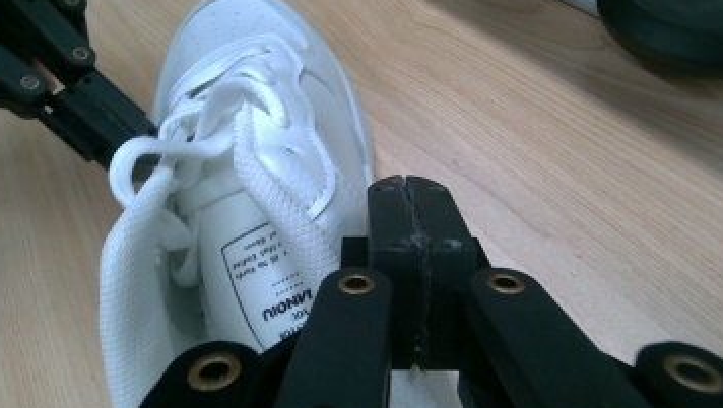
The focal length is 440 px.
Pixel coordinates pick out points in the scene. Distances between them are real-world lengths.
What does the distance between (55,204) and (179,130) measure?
0.159 m

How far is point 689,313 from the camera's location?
0.151m

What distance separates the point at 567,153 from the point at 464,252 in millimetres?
134

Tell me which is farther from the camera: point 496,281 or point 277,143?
point 277,143

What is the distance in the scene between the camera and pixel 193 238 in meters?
0.147

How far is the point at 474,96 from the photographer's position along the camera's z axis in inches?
8.55

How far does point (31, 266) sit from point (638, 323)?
29.8cm

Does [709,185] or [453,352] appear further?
[709,185]

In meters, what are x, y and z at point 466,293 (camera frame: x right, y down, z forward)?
(0.018, 0.015, 0.075)

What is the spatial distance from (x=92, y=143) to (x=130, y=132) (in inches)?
0.55

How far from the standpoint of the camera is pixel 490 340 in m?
0.065

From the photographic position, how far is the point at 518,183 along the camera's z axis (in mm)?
190

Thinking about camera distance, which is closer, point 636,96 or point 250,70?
point 250,70

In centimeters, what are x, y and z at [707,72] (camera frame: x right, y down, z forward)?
(13.2, -5.0, 16.3)

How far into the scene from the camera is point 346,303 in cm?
6.8

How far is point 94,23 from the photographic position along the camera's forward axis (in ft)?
1.159

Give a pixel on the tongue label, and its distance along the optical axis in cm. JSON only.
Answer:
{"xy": [265, 299], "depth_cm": 13.8}

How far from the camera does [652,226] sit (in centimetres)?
16.7
